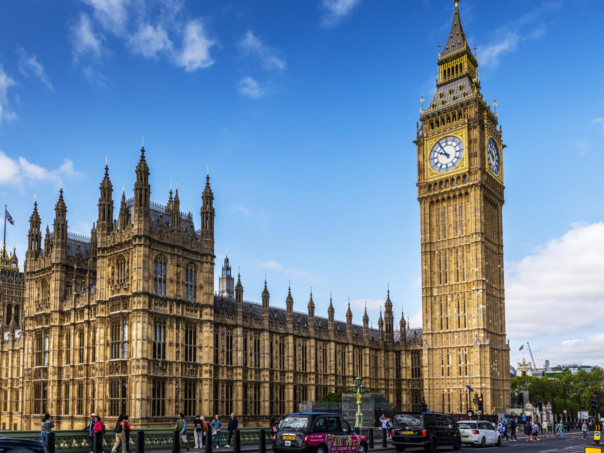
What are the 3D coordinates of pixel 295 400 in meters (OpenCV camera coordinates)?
(-0.64, 17.72, 67.95)

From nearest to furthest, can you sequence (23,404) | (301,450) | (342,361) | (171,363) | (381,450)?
(301,450) < (381,450) < (171,363) < (23,404) < (342,361)

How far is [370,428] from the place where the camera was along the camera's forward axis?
35.9m

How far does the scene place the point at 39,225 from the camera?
6559cm

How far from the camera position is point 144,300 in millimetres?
49440

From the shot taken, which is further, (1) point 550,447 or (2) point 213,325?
(2) point 213,325

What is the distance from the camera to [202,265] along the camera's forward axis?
2178 inches

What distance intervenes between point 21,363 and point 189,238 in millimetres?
24766

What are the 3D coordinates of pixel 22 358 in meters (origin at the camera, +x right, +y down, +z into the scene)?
(-26.34, 12.41, 62.97)

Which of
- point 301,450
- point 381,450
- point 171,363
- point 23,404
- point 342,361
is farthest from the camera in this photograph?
point 342,361

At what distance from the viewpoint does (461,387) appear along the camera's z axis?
7717 centimetres

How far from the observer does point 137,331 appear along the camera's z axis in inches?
1930

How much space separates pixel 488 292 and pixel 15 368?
53987 millimetres

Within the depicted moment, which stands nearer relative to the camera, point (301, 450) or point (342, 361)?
point (301, 450)

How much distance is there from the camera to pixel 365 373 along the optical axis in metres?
80.1

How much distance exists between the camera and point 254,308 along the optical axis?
70.3m

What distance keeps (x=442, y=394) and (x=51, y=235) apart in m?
47.3

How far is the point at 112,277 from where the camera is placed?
52551 mm

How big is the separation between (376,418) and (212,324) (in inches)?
763

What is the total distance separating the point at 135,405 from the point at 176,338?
20.7 ft

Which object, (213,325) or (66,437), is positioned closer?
(66,437)

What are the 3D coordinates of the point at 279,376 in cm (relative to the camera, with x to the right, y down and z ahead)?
(-227, 1491, 6605)

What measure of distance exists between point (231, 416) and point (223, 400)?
77.5 ft
